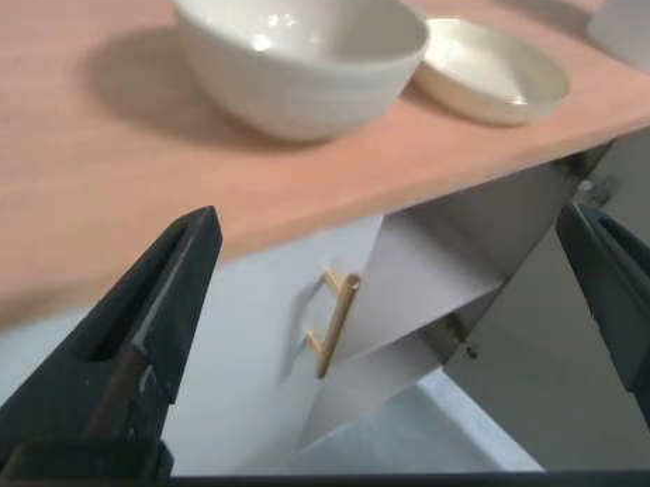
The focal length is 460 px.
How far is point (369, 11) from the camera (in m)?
0.309
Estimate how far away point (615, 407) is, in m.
0.687
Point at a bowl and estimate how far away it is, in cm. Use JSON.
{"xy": [325, 85], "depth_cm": 21.0}
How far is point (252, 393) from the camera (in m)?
0.418
